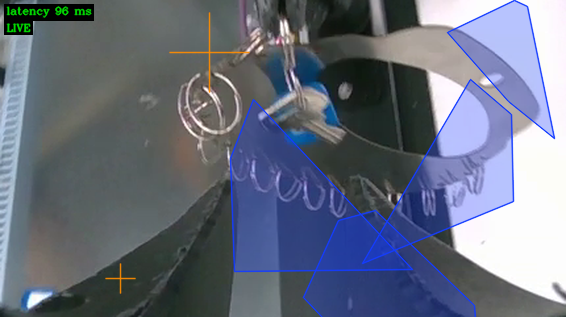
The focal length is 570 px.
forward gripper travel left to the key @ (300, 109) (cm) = 4.1
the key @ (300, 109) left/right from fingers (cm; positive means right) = 0.3
